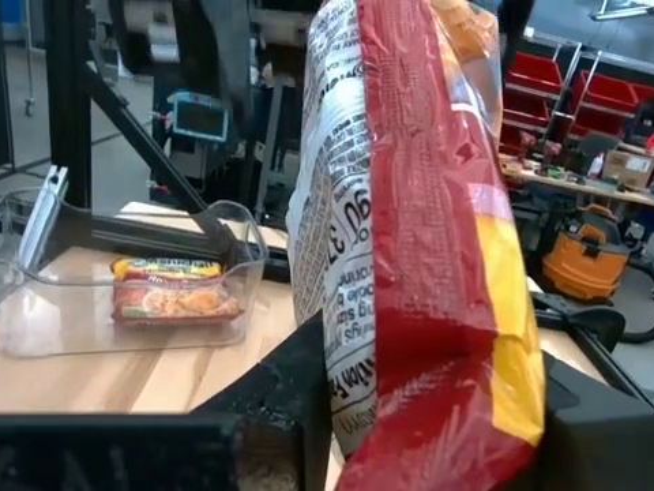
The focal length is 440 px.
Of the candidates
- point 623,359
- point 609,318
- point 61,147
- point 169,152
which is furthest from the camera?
point 169,152

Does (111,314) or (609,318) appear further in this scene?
(609,318)

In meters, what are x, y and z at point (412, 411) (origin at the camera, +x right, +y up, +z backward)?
(0.012, -0.023, -0.060)

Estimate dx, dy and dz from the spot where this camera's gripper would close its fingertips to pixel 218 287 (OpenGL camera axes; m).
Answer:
(-0.118, -0.021, -0.318)

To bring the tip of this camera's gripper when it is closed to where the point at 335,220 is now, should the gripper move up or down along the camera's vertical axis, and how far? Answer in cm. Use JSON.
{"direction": "up", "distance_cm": 2.3}

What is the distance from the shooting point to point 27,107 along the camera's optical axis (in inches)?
157.62

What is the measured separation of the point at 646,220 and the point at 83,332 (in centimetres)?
380.8

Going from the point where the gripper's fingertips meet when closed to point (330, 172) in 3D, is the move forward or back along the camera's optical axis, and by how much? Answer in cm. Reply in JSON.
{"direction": "back", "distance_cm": 2.8}

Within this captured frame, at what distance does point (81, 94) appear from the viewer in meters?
0.521

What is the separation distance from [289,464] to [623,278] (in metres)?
3.862

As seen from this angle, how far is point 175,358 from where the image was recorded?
1.436 feet

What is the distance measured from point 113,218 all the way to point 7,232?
0.195 m

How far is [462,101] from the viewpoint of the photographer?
0.250ft

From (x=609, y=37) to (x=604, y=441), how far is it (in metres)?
5.549

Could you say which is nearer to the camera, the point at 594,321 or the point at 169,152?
the point at 594,321

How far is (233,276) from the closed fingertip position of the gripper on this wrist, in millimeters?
335

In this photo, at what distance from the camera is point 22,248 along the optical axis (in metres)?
0.503

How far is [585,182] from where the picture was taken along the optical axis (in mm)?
2868

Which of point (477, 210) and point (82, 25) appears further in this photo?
point (82, 25)

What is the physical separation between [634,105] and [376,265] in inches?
185.53

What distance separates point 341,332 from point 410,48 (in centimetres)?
5.3

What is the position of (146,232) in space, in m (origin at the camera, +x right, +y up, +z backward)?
(-0.253, 0.018, -0.628)

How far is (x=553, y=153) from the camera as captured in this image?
300.1cm

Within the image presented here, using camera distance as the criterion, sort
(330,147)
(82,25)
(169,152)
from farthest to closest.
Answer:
(169,152), (82,25), (330,147)

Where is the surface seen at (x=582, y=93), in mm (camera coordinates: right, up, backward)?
(2262, 1345, -3790)

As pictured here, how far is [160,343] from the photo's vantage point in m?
0.438

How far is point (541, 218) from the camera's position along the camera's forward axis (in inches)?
110.03
